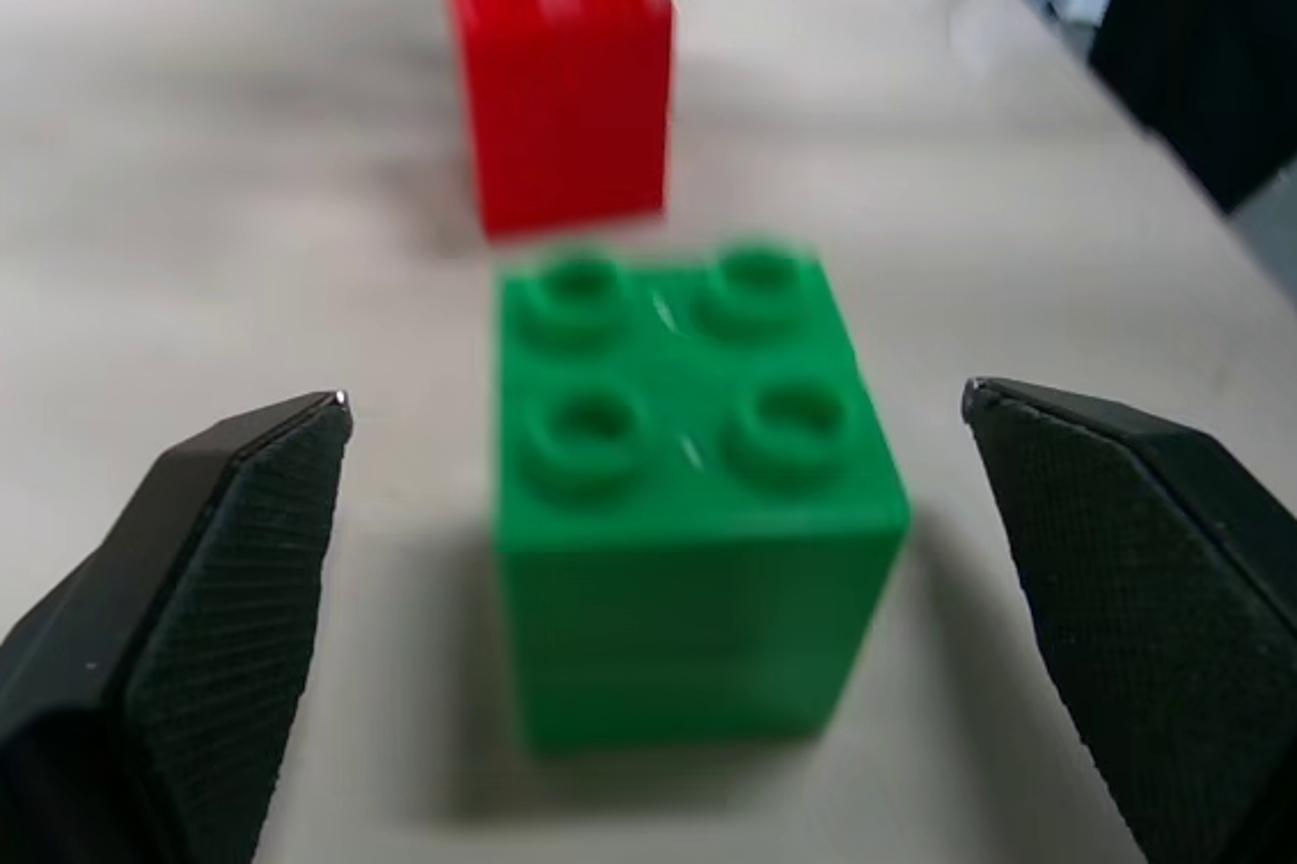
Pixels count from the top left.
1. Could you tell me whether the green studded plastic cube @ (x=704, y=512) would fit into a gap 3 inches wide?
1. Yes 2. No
1
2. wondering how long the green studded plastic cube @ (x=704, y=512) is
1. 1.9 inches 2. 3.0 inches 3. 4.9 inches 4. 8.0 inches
1
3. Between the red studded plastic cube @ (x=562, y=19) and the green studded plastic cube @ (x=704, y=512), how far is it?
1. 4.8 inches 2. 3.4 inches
2
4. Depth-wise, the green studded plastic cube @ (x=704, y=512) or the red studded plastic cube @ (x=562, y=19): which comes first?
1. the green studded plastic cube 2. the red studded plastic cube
1
